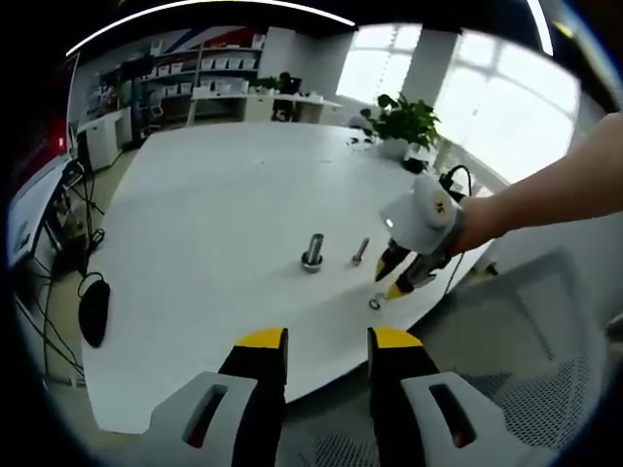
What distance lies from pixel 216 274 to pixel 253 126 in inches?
35.08

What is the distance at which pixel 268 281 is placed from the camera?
307mm

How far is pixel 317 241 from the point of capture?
30.7 centimetres

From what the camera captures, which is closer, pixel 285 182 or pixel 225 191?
pixel 225 191

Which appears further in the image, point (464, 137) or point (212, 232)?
point (464, 137)

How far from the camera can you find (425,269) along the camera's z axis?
9.46 inches

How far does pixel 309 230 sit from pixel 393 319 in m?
0.236

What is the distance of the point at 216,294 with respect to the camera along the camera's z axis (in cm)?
26.6

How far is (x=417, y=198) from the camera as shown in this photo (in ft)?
0.577

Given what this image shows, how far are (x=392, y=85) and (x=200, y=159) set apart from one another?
3608mm

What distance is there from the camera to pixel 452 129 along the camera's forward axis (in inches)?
85.05

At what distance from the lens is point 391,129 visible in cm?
89.2

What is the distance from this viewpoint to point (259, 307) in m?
0.271

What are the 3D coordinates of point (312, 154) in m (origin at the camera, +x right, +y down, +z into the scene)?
(-0.044, -0.318, 0.746)

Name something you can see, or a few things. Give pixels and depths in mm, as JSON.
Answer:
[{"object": "large white table", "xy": [214, 224], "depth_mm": 366}, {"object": "potted plant", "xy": [404, 122], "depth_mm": 849}]

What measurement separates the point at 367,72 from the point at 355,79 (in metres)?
0.338

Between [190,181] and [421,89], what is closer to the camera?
[190,181]

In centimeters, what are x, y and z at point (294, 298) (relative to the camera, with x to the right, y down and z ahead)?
(-4.5, 9.1, 29.8)
